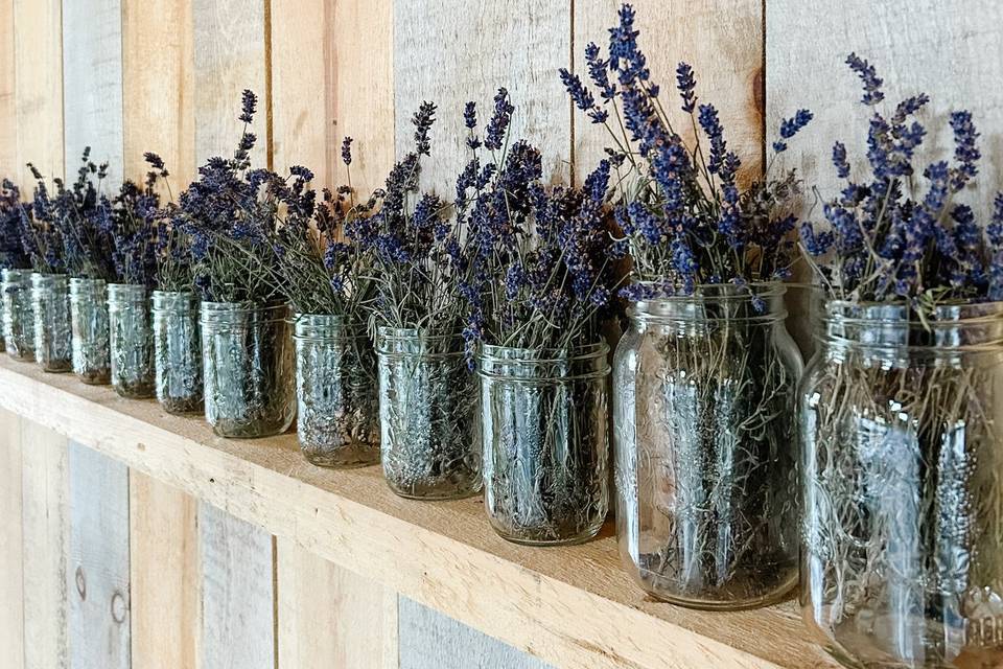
[request] how far away is the bouquet of lavender at pixel <699, 343> from the camera in this shot
A rough figure will do.
[reply] Around 30 inches.
[request] Tell me how far it is between the bouquet of lavender at pixel <699, 343> and the glass jar body at pixel <707, 448>. A rough figure will do.
[reply] Around 2 inches.
[request] For point <864, 367> and point <513, 69>, which is farther from the camera?
[reply] Point <513, 69>.
[request] In this picture, how far from the camera is the glass jar body at pixel <707, 448>? A rough figure will do.
[reply] Around 30 inches.
[request] Is point <981, 328> in excess of 10 inches from the lens?
[reply] Yes.
[request] Say whether point <997, 284> is located less than 20 inches from the camera that shot this.
[reply] No.
